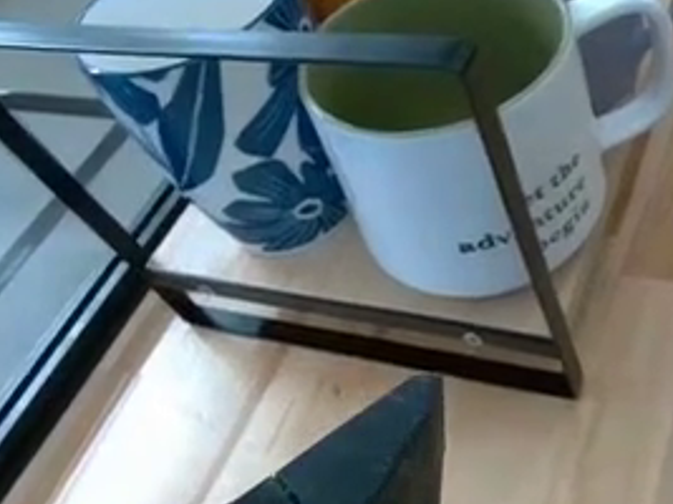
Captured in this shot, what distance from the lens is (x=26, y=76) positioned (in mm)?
2571

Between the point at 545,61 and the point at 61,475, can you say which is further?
the point at 61,475

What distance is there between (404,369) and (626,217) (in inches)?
4.94

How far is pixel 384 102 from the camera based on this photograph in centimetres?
27.6

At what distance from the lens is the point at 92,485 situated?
381 millimetres

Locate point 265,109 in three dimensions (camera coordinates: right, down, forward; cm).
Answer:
(-2.3, -5.0, 30.0)

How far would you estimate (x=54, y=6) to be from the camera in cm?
283.4

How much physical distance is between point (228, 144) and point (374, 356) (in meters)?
0.120

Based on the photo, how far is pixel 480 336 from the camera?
30.8 cm

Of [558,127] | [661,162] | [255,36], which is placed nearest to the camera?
[255,36]

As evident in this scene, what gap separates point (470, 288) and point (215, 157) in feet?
0.334

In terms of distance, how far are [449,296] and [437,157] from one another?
68 millimetres

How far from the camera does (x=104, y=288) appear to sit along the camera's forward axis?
43.8 centimetres

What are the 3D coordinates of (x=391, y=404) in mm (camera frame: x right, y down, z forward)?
(7, 18, 95)

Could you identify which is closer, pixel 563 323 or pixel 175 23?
pixel 563 323

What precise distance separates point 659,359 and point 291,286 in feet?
0.508

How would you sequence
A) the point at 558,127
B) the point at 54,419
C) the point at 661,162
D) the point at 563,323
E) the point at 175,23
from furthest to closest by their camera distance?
the point at 54,419
the point at 661,162
the point at 175,23
the point at 563,323
the point at 558,127

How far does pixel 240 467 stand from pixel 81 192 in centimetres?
12.8

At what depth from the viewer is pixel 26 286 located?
6.252ft

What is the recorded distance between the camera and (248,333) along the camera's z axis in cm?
40.5

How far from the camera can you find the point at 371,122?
279 mm

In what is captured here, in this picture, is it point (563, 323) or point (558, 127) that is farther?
point (563, 323)

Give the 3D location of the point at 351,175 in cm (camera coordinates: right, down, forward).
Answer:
(0.6, -2.6, 28.4)
